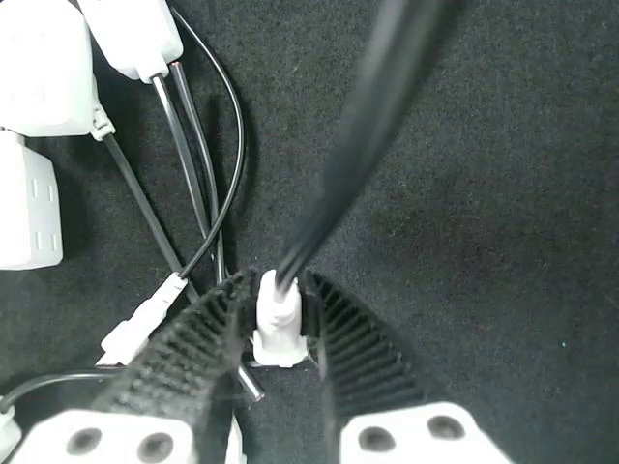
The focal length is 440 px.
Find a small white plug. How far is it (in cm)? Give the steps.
Location: (280, 345)
Edges: (256, 318), (301, 318)
Size in pixels = 301 - 256 = 45 px
Actual size: about 1.2 cm
Distance from the camera = focal length * actual size / size in pixels = 440 * 1.2 / 45 = 11.7 cm
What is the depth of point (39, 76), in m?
0.161
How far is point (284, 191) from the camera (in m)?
0.184
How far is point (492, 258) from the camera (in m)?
0.174
